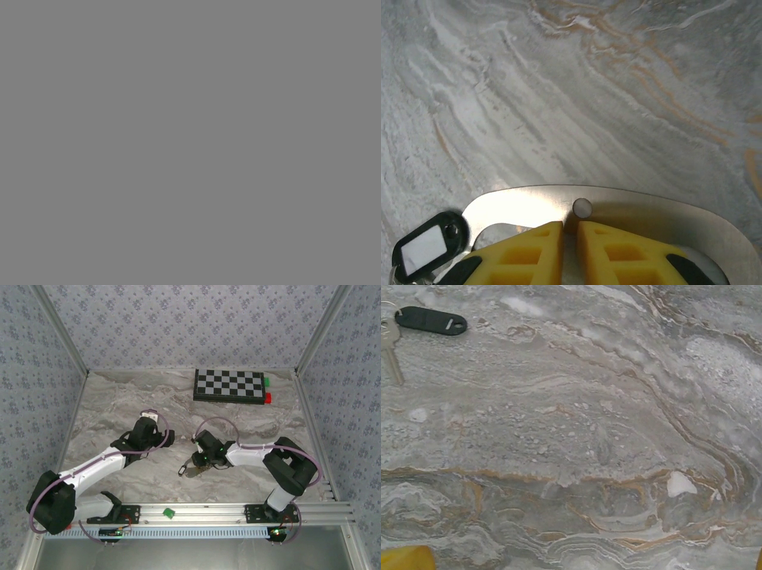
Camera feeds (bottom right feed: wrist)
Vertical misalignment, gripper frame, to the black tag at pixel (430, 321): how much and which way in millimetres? up by 52
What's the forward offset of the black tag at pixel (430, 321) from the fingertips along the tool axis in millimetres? 171
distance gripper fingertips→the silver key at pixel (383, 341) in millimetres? 218
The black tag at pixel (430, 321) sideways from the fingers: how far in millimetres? left by 116
